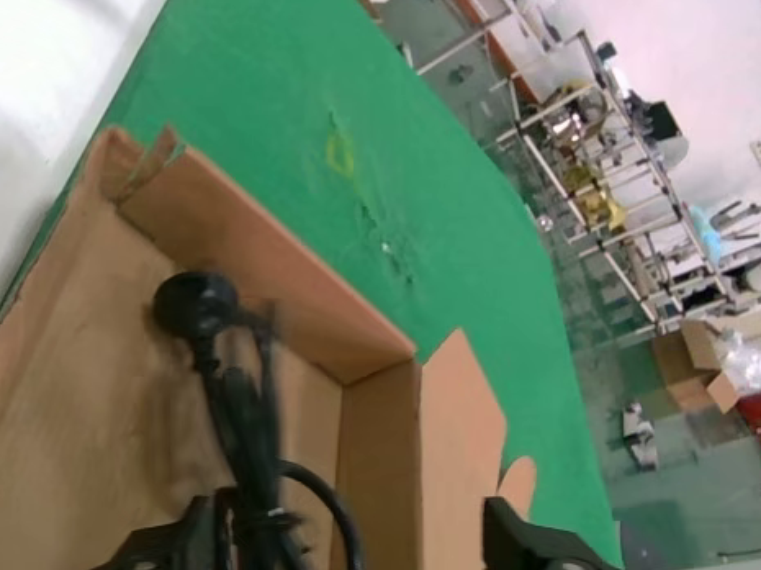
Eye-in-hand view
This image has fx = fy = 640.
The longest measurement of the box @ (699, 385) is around 0.6 meters.
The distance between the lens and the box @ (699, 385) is 4.7 meters.
